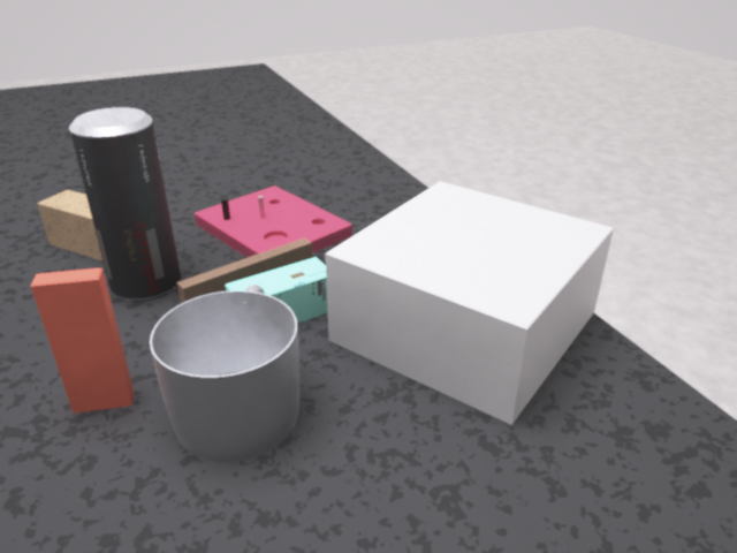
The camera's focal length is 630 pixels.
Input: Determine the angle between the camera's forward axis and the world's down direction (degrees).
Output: 58°
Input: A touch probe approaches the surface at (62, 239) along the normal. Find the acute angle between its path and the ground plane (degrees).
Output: 0°
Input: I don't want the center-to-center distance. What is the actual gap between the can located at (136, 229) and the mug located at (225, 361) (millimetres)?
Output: 98 millimeters
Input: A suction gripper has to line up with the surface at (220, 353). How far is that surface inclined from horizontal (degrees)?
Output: 86°
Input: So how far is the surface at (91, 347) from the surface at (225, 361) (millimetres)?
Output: 79 millimeters
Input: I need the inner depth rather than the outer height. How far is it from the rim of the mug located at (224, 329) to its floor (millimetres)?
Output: 59 millimeters
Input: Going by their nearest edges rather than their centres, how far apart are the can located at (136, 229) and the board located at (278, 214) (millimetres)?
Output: 56 millimeters
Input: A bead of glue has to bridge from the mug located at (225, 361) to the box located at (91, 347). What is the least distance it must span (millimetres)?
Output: 26 millimeters
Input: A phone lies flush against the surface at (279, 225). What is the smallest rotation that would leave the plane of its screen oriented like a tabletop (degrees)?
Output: 1°
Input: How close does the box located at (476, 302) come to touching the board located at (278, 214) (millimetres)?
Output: 80 millimeters
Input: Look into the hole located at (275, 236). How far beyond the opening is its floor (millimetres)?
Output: 5 millimeters
